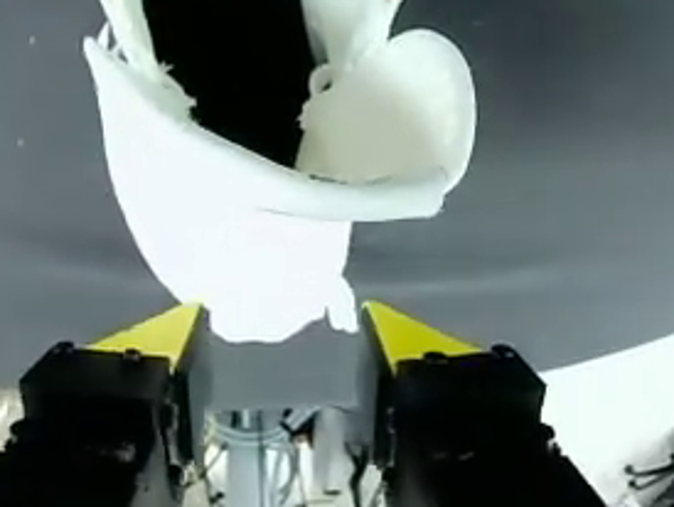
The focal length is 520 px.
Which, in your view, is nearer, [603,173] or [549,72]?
[549,72]

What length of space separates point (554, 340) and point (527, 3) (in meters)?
0.24

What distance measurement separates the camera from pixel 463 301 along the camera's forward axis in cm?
31.1

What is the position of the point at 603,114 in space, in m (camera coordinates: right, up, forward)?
(0.147, 0.067, 0.251)

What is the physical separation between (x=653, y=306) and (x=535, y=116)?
0.754ft

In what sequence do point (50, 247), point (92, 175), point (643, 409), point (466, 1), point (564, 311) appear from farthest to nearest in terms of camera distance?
point (643, 409) → point (564, 311) → point (50, 247) → point (92, 175) → point (466, 1)

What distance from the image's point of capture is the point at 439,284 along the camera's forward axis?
0.979 ft

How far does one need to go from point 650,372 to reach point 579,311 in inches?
81.86

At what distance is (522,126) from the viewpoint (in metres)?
0.25

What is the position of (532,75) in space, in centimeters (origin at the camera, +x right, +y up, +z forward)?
(9.7, 8.1, 23.0)

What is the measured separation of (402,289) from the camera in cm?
29.6

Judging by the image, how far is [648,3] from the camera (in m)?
0.22

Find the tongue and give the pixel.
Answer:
[234, 217]

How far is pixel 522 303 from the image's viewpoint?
324 mm

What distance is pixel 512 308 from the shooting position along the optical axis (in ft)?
1.06

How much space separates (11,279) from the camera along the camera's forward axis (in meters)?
0.26

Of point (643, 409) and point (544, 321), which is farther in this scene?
point (643, 409)

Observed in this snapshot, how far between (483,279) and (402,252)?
0.06 meters
